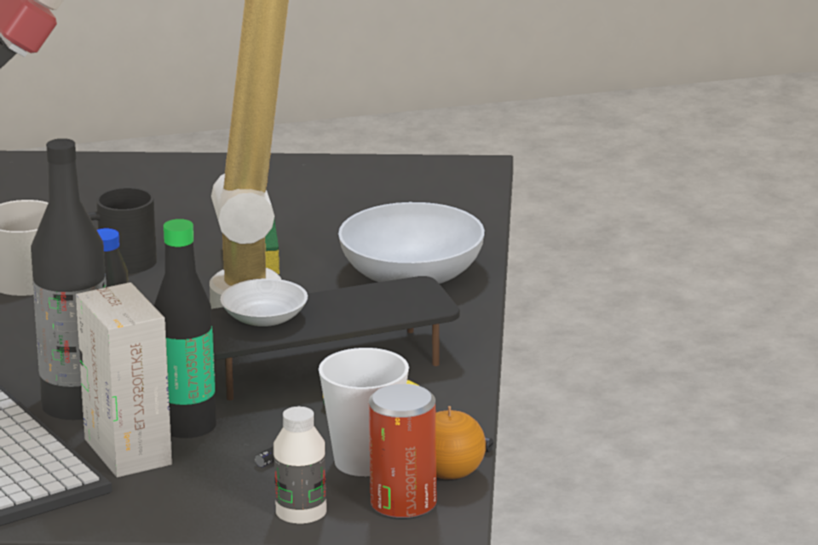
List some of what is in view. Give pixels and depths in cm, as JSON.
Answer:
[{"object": "bottle", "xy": [60, 281], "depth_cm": 339.4}]

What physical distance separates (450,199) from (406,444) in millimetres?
790

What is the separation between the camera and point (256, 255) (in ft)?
12.000

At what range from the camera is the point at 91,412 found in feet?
11.096

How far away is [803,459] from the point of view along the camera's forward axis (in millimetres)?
4933

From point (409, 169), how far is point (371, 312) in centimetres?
53.4

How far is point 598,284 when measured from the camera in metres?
5.493

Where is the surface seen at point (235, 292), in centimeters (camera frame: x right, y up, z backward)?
(-18.8, -2.2, -355.5)

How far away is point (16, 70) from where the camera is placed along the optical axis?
19.627ft

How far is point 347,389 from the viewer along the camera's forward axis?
129.51 inches

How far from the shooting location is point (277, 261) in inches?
148.42

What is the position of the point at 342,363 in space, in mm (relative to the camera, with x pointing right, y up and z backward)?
(-68, -93, -3362)

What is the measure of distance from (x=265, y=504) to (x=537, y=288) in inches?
87.78

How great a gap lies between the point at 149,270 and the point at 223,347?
346 mm

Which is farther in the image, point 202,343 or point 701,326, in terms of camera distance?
point 701,326

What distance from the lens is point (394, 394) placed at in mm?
3241

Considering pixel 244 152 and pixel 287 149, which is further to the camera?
pixel 287 149

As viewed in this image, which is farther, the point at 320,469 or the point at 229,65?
the point at 229,65
